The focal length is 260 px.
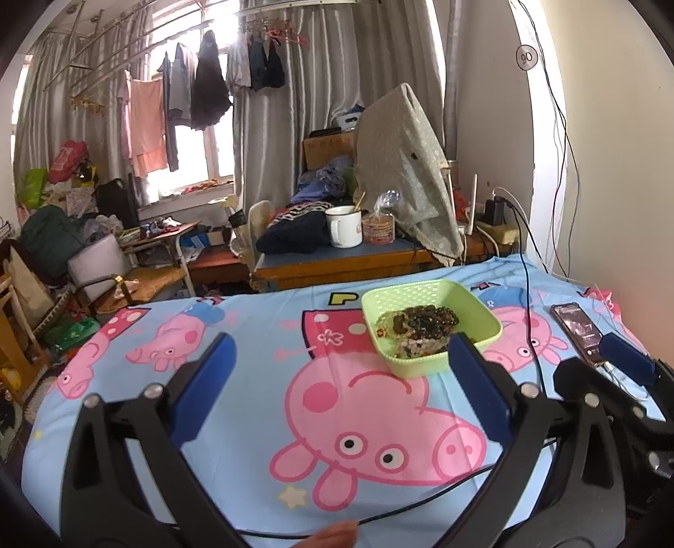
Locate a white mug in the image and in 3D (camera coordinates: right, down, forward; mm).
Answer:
[344, 228], at (8, -89, 600)

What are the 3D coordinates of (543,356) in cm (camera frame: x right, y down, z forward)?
(29.3, 13.0, 27.5)

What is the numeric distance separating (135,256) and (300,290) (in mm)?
1773

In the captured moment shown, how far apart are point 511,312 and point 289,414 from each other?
0.392 m

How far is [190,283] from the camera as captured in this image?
4.998 ft

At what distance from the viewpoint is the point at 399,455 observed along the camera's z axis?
0.204 metres

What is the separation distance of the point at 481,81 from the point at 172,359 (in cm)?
102.9

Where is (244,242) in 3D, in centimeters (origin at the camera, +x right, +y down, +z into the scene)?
(-52.2, -13.2, 133.0)

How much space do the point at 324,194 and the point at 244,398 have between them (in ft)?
3.359

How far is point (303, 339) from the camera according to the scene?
39.1 cm

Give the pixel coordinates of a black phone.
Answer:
(576, 329)

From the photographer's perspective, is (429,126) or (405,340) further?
(429,126)

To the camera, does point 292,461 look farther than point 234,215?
No

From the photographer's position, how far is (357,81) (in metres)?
1.520

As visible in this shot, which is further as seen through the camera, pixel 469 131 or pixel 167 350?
pixel 469 131

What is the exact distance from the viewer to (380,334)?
14.72 inches

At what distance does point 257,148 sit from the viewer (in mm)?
1513

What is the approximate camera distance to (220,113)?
124.3 cm

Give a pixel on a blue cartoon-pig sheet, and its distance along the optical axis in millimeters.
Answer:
[261,337], 402 millimeters

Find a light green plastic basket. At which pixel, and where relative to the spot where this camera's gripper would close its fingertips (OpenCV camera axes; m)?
(485,315), offset (0.206, 0.036, 0.196)

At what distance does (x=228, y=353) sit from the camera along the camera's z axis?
9.5cm
